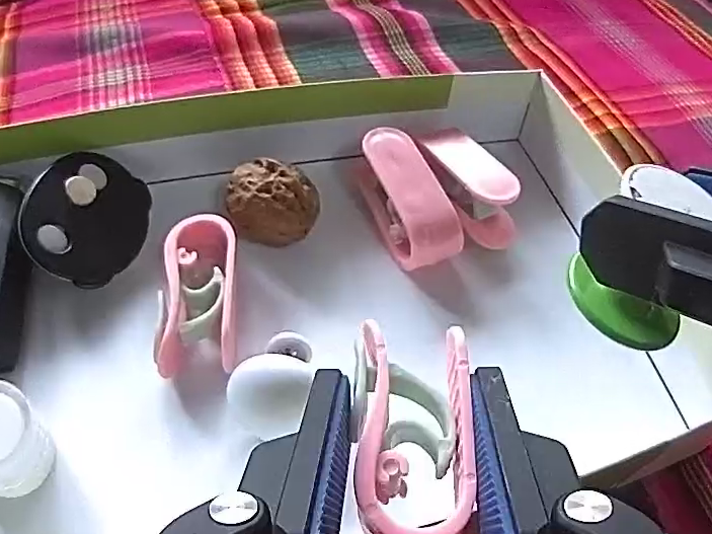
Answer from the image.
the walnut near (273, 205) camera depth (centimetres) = 18.4
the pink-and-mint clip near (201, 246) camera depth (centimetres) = 17.8
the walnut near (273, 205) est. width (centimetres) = 2.9
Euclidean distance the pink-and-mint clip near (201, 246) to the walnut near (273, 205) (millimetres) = 25
